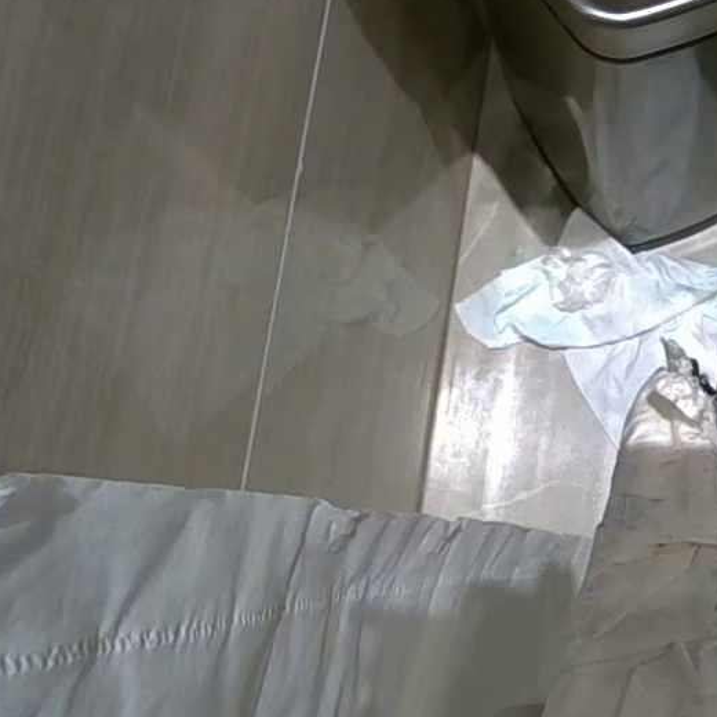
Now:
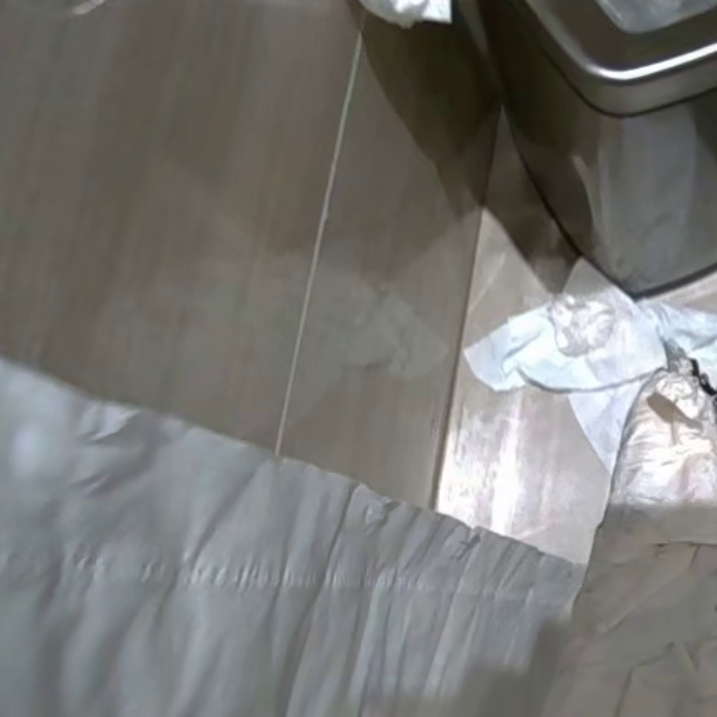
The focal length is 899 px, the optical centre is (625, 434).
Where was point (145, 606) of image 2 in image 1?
[52, 694]
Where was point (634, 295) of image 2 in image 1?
[633, 247]
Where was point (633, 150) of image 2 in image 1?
[631, 97]
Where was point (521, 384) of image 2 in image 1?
[515, 340]
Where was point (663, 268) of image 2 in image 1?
[663, 218]
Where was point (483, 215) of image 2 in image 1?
[473, 162]
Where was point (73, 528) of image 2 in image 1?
out of view
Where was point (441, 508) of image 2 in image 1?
[432, 473]
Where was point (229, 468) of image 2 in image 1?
[155, 519]
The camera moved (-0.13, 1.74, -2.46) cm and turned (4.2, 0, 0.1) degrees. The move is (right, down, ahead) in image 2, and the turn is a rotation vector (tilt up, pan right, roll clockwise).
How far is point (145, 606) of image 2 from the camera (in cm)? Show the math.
Same point in image 1: (52, 694)
Lens distortion: small
Without the rotation = (52, 694) rotated by (-4.2, 0, -0.1) degrees = (38, 768)
Shift in y = 768 - 606 = 162 px
Pixels from centre = 768 - 434 = 334 px
Depth = (focal length * move down - pixels from centre * move ahead) / shift = (899 * 1.74 - 334 * (-2.46)) / 162 = (1564.26 - (-821.64)) / 162 = 2385.9 / 162 = 14.7 cm
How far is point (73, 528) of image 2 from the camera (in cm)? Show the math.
Same point in image 1: out of view, so can't triangulate
Estimated depth ≈ 12.6 cm
